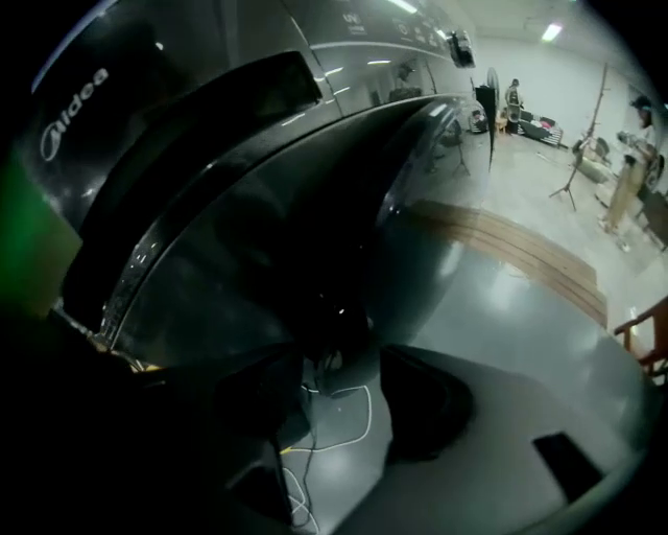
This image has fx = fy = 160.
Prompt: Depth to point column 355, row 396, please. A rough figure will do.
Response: 0.52 meters

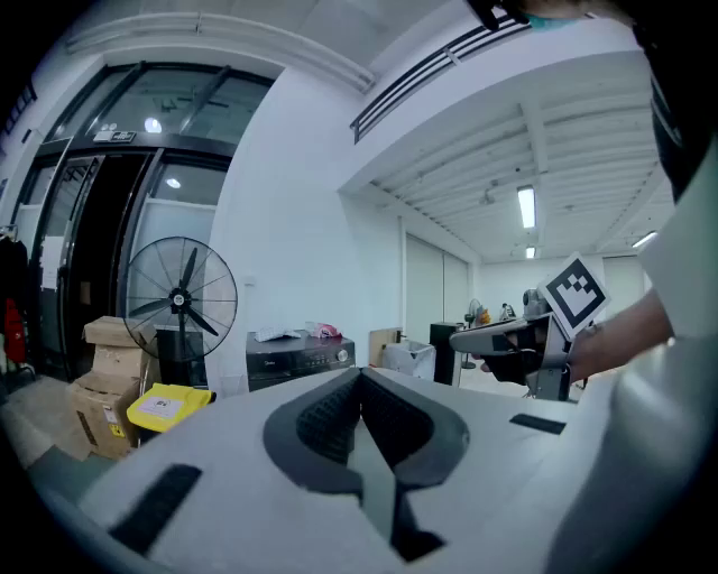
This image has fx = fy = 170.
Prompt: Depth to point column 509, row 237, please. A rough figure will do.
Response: 3.07 meters

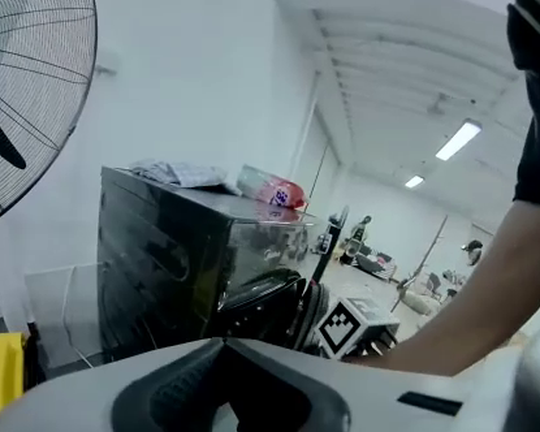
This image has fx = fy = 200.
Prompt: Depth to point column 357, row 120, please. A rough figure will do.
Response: 3.42 meters

